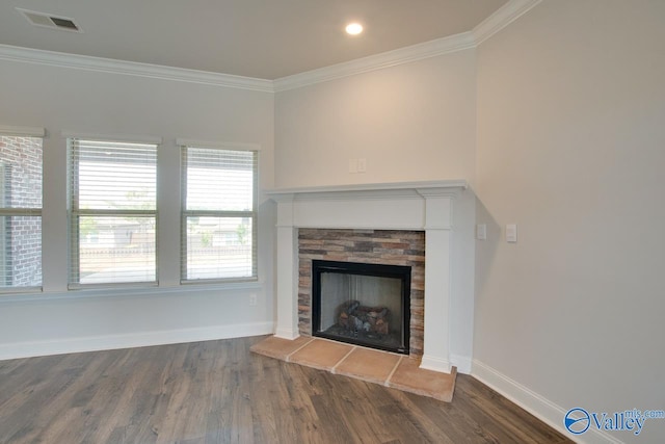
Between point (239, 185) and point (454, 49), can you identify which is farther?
point (239, 185)

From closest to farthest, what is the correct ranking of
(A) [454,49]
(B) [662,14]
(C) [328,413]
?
(B) [662,14]
(C) [328,413]
(A) [454,49]

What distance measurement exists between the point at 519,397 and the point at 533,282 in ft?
2.59

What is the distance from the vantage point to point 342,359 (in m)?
2.62

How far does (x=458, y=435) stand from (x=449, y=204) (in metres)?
1.49

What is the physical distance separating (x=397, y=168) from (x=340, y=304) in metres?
1.51

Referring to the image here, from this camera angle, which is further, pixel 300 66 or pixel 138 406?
pixel 300 66

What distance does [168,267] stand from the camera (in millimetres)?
3014

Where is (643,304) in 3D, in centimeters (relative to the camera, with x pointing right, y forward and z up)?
(144, 142, -38)

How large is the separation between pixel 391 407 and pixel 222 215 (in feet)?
7.50

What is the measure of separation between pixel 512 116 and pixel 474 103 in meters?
0.39

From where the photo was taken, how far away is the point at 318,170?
121 inches

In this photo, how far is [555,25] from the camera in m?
1.84

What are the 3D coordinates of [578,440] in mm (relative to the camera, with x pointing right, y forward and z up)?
(1340, 1678, -1189)

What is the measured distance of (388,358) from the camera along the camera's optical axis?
8.66 ft

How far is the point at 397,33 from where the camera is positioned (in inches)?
94.4

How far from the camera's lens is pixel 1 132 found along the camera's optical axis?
263 centimetres

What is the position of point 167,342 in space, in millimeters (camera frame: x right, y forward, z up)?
(-1617, 3021, -1183)

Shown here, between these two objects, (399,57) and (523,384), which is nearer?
(523,384)

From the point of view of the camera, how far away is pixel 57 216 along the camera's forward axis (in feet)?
9.07

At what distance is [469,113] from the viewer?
8.06 feet

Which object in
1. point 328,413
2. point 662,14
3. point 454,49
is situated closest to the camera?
point 662,14

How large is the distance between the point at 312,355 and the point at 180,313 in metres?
1.41
